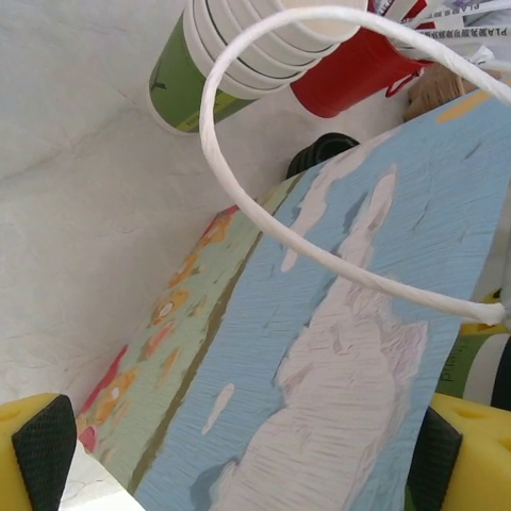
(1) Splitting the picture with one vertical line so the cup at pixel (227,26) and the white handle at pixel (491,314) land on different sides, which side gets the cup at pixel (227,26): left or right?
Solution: left
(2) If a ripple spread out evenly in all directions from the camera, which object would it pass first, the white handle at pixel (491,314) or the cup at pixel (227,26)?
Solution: the white handle
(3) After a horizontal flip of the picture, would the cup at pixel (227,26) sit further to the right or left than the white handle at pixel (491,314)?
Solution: right
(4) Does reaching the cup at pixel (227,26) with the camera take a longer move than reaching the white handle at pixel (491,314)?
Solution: yes
